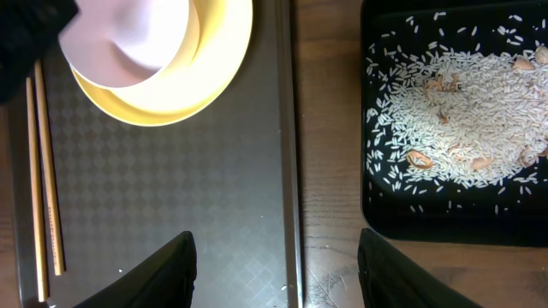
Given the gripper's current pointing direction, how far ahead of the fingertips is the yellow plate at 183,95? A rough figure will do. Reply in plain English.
The approach-axis offset between the TCP and the yellow plate is 186 millimeters.
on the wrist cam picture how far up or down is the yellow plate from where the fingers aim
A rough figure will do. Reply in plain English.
The gripper's vertical error to the yellow plate, expressed in its own frame, is 12 millimeters up.
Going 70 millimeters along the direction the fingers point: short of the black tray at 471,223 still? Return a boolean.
true
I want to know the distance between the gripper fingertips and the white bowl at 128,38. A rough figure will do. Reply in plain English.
Distance from the claw tips to the white bowl at 128,38 is estimated at 265 millimeters.
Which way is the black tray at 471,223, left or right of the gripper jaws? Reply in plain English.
Horizontally, the black tray at 471,223 is offset from the gripper to the right.
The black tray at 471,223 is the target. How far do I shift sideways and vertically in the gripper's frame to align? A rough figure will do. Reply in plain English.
In the gripper frame, pointing the fingers straight at the black tray at 471,223 calls for a shift of 157 millimeters right and 70 millimeters down.
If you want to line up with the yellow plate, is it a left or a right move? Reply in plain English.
In this image, the yellow plate sits on the gripper's left.
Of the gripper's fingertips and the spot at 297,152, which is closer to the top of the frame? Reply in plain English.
The spot at 297,152 is nearer the top of the frame than the gripper's fingertips.
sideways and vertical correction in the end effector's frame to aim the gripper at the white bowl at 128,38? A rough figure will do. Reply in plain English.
The in-plane displacement from the gripper axis to the white bowl at 128,38 amounts to 140 millimeters left and 61 millimeters up.
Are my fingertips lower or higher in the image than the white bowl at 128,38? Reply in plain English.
The fingertips are lower in the image.
